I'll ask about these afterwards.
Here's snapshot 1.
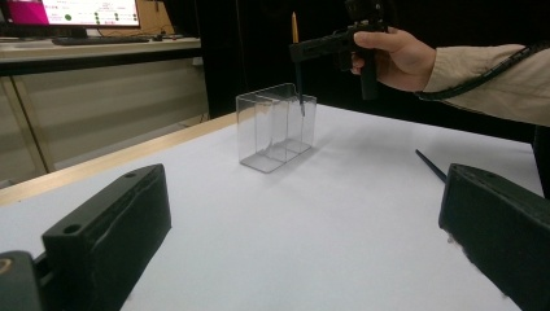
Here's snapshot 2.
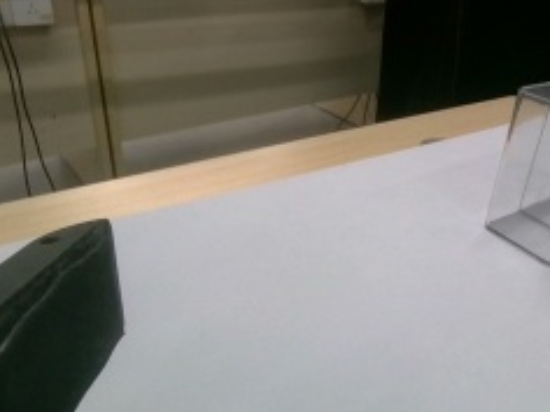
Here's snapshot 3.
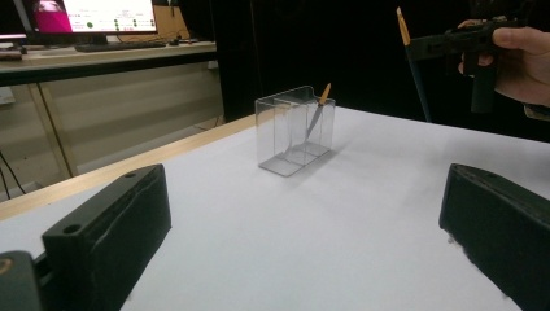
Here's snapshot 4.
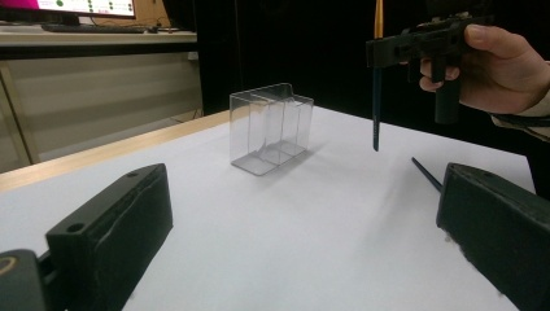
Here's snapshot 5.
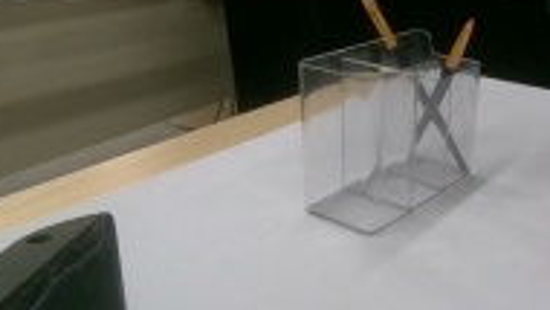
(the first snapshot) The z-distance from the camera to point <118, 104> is 1.47 m.
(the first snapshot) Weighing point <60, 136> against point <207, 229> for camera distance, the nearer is point <207, 229>.
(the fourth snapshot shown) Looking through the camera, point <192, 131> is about 0.55 m away.
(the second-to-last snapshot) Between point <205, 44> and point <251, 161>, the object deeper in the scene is point <205, 44>.
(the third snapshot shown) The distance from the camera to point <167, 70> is 1.61 m.
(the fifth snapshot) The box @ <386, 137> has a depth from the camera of 0.35 m.
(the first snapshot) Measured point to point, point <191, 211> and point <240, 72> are 1.37 m apart.
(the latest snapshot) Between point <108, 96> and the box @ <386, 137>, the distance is 1.49 m.
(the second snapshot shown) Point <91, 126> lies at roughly 1.42 m from the camera.
